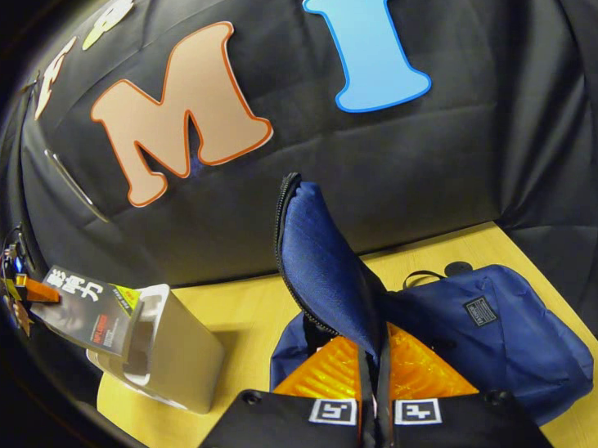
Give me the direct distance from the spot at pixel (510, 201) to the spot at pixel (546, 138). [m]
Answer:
Somewhere around 0.168 metres.
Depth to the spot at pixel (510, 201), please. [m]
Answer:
Roughly 0.390 metres.
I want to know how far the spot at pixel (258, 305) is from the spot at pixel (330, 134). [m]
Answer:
Around 0.426 metres.
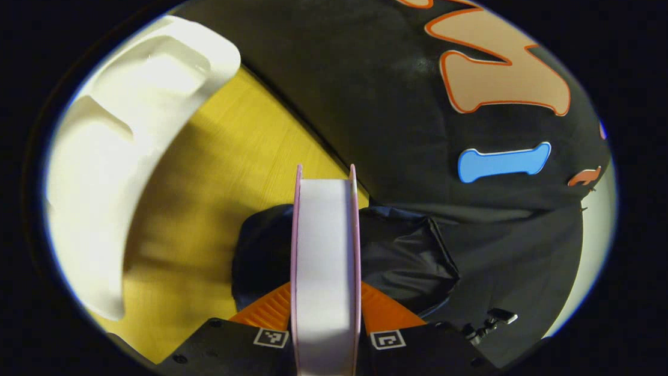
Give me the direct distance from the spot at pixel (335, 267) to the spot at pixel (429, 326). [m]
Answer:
Somewhere around 0.059 metres.
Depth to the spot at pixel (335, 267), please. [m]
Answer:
Roughly 0.089 metres.
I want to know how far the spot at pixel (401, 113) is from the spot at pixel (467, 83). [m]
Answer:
Around 0.097 metres.
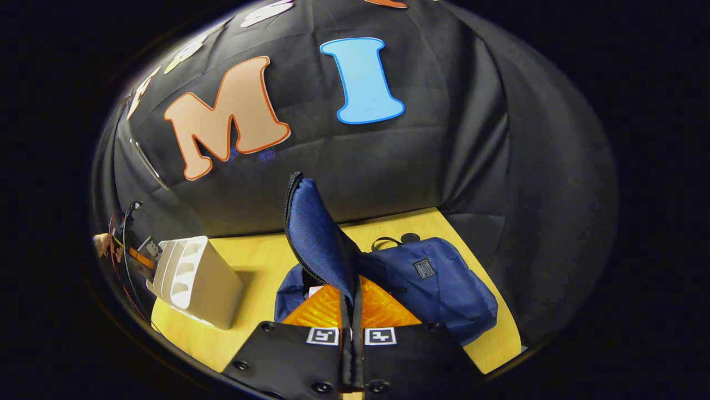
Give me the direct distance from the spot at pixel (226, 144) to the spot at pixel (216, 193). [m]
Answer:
Somewhere around 0.190 metres.
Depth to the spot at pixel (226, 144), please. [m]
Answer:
Roughly 0.324 metres.
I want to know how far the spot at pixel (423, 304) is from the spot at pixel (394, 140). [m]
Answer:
Around 0.377 metres.
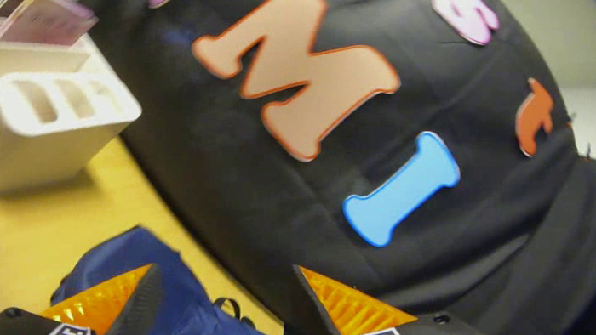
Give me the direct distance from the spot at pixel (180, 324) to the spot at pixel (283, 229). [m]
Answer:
Somewhere around 0.317 metres.
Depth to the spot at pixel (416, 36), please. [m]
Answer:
Roughly 0.531 metres.
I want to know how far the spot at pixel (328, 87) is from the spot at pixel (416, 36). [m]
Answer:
Around 0.281 metres.
